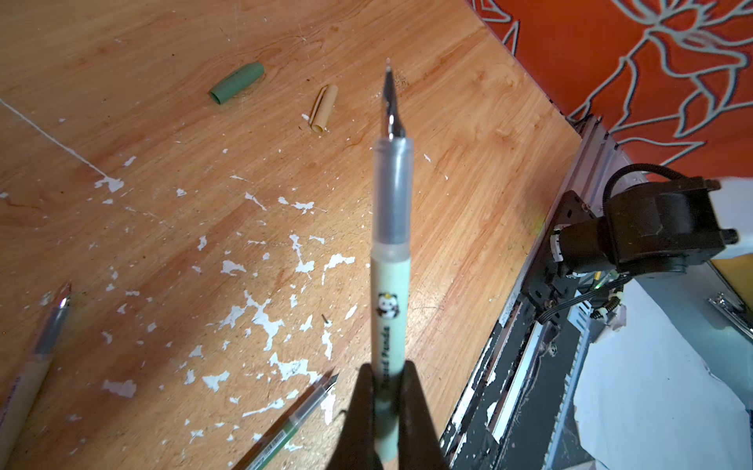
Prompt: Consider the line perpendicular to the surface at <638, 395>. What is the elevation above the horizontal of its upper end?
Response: About 90°

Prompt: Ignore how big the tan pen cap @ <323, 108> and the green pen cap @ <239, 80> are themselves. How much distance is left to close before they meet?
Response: About 0.057 metres

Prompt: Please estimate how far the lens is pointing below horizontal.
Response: About 65°

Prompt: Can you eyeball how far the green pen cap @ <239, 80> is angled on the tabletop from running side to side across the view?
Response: About 55°

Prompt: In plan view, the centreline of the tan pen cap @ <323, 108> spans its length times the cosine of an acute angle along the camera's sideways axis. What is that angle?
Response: About 77°

